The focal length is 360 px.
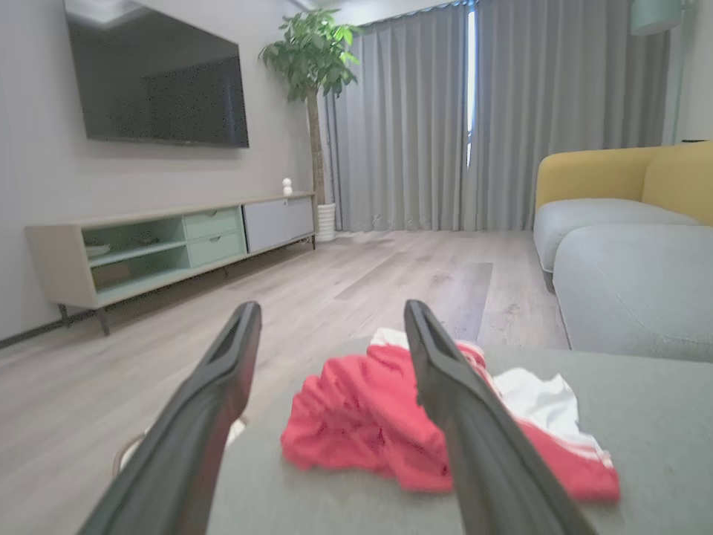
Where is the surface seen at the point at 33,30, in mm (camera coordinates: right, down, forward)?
(-1420, -1055, 1470)

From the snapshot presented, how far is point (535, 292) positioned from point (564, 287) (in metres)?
0.60

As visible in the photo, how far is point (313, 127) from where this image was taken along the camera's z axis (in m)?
3.32

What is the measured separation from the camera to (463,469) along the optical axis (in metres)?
0.07

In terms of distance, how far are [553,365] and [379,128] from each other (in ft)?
12.33

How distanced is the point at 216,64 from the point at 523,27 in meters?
2.59

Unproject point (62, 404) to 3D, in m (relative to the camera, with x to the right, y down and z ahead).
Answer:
(-0.910, 0.424, 1.019)

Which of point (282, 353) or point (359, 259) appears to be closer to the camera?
point (282, 353)

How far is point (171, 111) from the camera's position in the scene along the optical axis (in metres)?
2.06

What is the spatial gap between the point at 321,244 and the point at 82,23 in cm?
227.2

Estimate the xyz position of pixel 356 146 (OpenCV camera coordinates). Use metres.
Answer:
(-0.002, -1.304, 3.971)

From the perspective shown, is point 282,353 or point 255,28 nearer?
point 282,353

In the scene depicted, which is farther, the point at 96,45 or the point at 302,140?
the point at 302,140

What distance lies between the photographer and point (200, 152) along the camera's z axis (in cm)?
238.6

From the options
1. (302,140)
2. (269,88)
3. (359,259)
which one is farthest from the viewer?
(302,140)

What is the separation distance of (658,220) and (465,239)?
1729mm

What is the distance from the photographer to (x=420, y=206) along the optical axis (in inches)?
152.38

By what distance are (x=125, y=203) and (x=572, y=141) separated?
349.7 cm

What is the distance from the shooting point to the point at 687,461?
0.875 ft

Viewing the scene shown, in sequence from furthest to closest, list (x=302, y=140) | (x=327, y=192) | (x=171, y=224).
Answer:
(x=327, y=192), (x=302, y=140), (x=171, y=224)

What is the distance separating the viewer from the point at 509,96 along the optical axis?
3.37m

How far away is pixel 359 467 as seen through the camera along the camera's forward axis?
281 mm

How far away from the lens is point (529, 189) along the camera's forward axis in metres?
3.47
